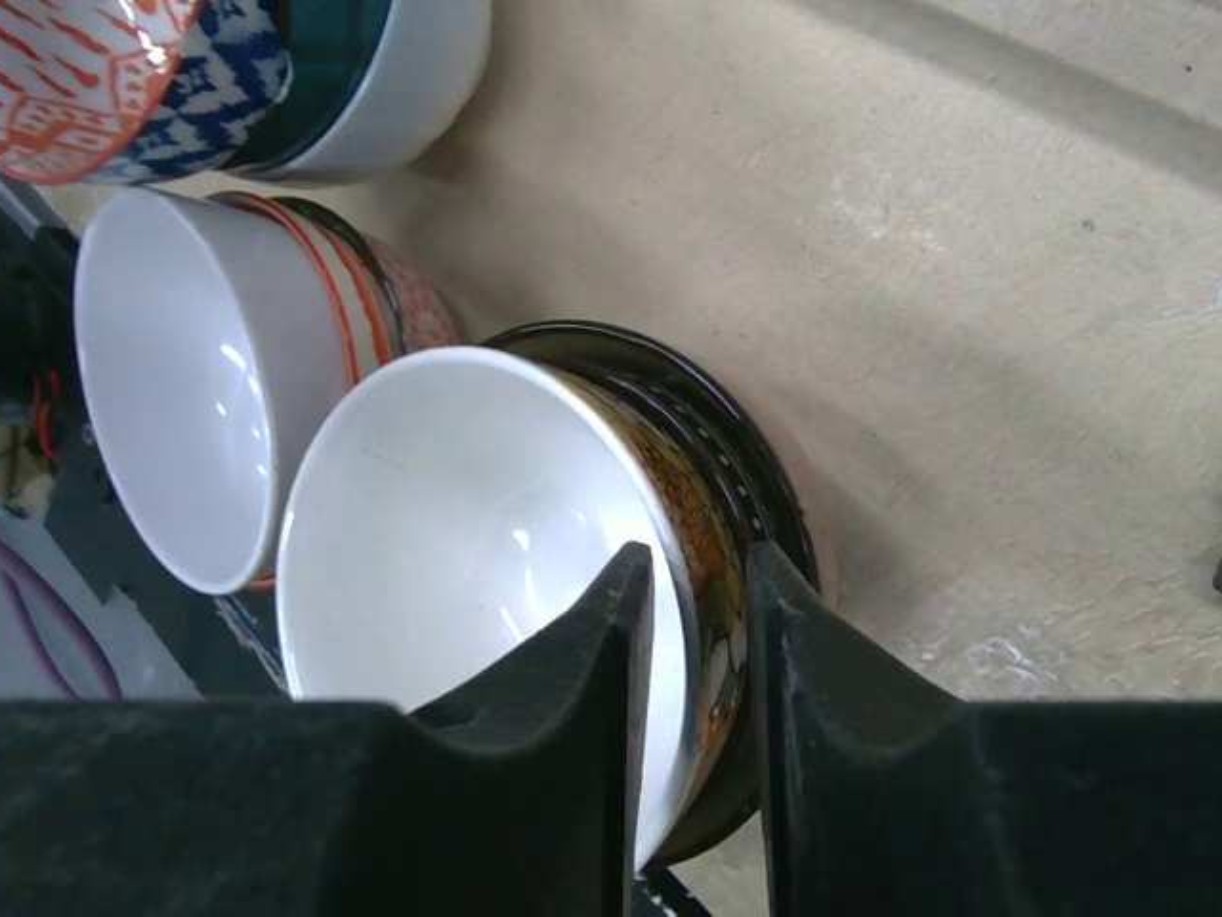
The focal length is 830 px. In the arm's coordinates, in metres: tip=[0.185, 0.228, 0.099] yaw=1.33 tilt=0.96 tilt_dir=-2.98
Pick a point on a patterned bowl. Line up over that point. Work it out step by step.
Patterned bowl: pixel (111, 90)
Spot straight below the gripper: (699, 556)
Offset right in the picture ~ -0.198 m
Offset up in the picture ~ 0.124 m
Picture right, in the arm's axes = (cos(yaw), sin(yaw)) = (cos(1.33), sin(1.33)) = (0.238, 0.971)
Picture up, in the arm's axes = (-sin(yaw), cos(yaw)) = (-0.971, 0.238)
Move = offset right * picture right + offset up * picture up = -0.198 * (0.238, 0.971) + 0.124 * (-0.971, 0.238) = (-0.168, -0.163) m
Target = tip + move = (0.185, 0.228) + (-0.168, -0.163) = (0.017, 0.065) m
Distance to move = sqrt((-0.168)**2 + (-0.163)**2) = 0.234 m
Lined up before moving (within 0.02 m)? 0.234 >= 0.02, so no
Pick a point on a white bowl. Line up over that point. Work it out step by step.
White bowl: pixel (207, 335)
Spot straight below the gripper: (699, 556)
Offset right in the picture ~ -0.186 m
Offset up in the picture ~ 0.053 m
Picture right, in the arm's axes = (cos(yaw), sin(yaw)) = (cos(1.33), sin(1.33)) = (0.238, 0.971)
Picture up, in the arm's axes = (-sin(yaw), cos(yaw)) = (-0.971, 0.238)
Move = offset right * picture right + offset up * picture up = -0.186 * (0.238, 0.971) + 0.053 * (-0.971, 0.238) = (-0.096, -0.168) m
Target = tip + move = (0.185, 0.228) + (-0.096, -0.168) = (0.089, 0.060) m
Distance to move = sqrt((-0.096)**2 + (-0.168)**2) = 0.193 m
Lined up before moving (within 0.02 m)? 0.193 >= 0.02, so no
